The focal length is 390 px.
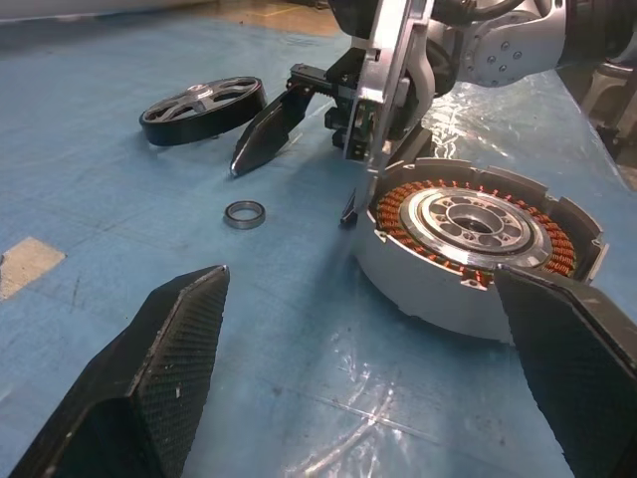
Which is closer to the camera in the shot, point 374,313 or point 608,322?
point 608,322

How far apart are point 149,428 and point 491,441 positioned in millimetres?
98

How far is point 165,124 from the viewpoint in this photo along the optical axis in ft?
0.760

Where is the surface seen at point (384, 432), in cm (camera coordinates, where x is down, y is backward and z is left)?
(5.6, -11.4, -1.9)

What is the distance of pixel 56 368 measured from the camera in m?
0.120

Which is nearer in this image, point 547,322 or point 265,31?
point 547,322

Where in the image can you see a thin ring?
[244,212]

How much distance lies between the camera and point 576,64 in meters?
0.250

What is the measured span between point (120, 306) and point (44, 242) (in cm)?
5.6

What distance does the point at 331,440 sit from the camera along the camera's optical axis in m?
0.111

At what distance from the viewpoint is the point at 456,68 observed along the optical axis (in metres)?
0.265

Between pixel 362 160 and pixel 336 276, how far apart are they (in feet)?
0.189

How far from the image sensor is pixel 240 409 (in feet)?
0.376

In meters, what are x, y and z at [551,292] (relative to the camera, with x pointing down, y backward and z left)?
(0.011, -0.079, -0.048)

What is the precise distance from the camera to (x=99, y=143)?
24.8 cm

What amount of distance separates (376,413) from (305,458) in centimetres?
2.5

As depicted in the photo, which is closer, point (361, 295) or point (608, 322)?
point (608, 322)

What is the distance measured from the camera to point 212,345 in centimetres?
9.6
